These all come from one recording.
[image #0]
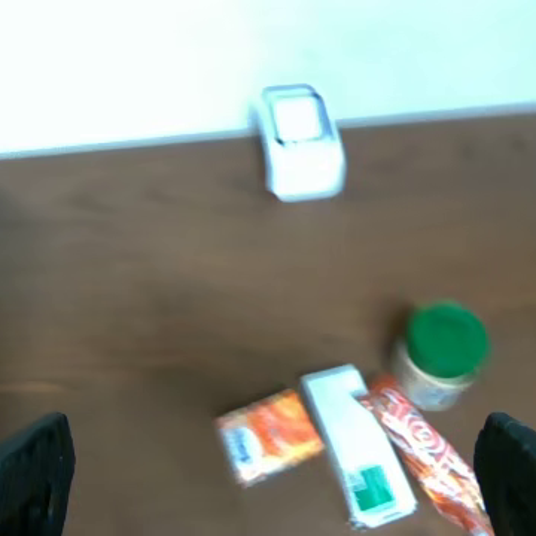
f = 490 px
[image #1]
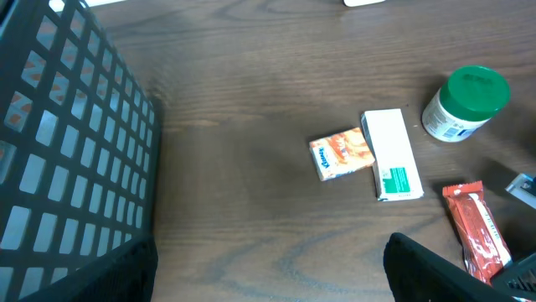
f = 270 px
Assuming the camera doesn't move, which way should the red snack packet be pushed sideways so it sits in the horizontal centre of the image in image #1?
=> Left
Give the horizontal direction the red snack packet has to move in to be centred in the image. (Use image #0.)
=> Left
